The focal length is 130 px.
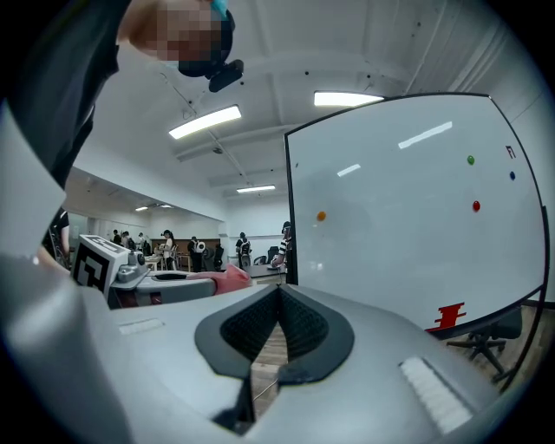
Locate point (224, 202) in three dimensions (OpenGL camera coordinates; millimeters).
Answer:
(-2240, 712, -5104)

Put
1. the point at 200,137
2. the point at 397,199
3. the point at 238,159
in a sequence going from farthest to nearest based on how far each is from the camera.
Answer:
the point at 238,159 → the point at 200,137 → the point at 397,199

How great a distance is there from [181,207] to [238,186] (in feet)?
7.261

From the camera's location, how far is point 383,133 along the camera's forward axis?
1.220ft

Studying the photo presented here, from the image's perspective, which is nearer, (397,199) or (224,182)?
(397,199)

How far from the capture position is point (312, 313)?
6.6 cm

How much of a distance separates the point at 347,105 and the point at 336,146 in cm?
177.4

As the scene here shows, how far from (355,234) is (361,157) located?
0.953 feet

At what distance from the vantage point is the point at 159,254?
3004 mm

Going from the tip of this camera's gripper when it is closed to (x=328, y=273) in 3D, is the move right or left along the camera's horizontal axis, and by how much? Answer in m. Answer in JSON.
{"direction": "right", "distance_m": 0.187}

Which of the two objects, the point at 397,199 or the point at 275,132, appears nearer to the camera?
the point at 397,199

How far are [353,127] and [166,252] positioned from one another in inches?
167.17

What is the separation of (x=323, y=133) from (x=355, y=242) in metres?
0.488

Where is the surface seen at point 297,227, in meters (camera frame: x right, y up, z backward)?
(0.077, -0.032, -0.536)

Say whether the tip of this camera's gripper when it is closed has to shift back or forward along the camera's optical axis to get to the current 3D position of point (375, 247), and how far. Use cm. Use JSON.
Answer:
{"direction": "forward", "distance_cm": 26.3}

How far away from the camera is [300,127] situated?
23.13 inches

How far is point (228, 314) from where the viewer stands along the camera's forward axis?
0.060m

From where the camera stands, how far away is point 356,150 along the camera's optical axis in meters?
0.432

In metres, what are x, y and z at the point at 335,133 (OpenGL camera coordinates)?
(0.244, 0.378, -0.486)

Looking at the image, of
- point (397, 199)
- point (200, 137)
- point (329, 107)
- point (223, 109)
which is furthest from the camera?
point (200, 137)

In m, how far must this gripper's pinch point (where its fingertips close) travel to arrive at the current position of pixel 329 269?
0.409

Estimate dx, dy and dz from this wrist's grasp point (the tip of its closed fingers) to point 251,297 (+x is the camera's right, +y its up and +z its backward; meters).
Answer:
(-0.012, 0.000, 0.026)

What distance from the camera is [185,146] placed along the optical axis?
2699 millimetres

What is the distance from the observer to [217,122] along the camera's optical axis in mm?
1579

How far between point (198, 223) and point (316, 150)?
16.686 ft

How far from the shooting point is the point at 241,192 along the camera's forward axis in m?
5.012

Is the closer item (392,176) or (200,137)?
(392,176)
